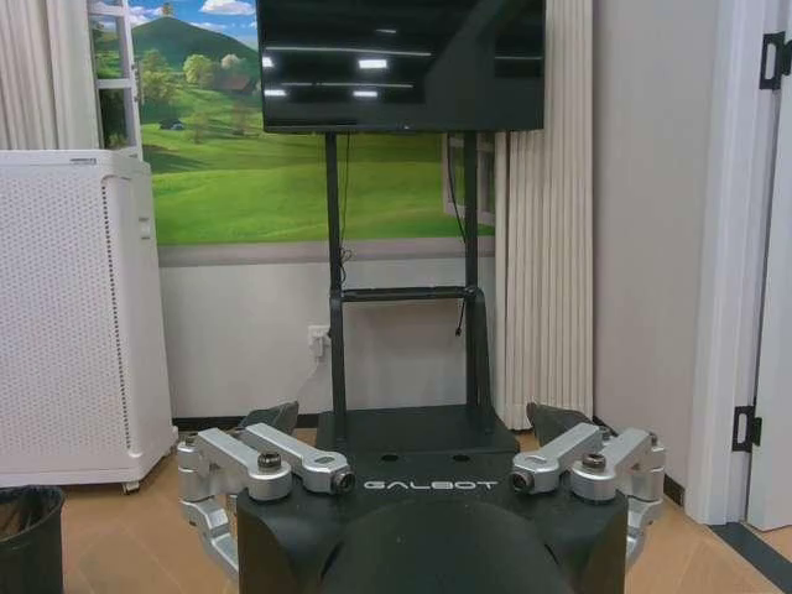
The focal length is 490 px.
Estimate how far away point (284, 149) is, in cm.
186.4
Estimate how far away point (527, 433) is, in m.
1.874
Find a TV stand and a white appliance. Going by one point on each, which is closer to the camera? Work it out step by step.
TV stand: at (415, 430), depth ~ 177.3 cm
White appliance: at (74, 311), depth ~ 141.2 cm
Compare the depths: 141.2 < 177.3
Closer to the camera: white appliance
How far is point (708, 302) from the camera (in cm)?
126.6
